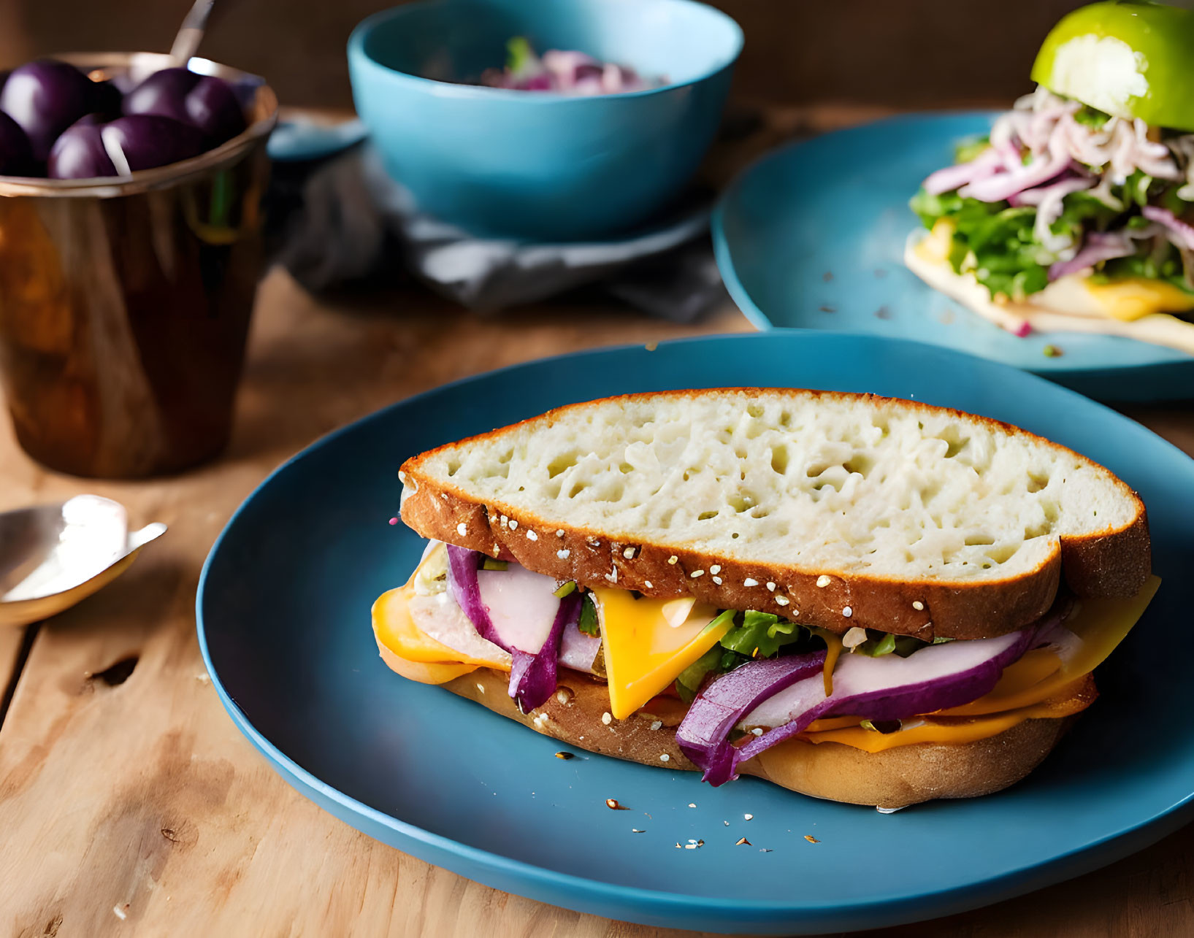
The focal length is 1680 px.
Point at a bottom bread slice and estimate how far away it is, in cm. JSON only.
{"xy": [782, 759], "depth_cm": 32.9}
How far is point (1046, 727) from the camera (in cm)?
32.6
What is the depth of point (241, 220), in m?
0.421
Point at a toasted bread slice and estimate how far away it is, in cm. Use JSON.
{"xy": [789, 507], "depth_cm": 34.9}
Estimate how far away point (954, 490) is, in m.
0.357
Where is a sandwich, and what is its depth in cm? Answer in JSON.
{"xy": [772, 585], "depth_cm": 33.1}
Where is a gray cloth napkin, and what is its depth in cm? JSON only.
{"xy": [483, 268], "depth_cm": 50.1}
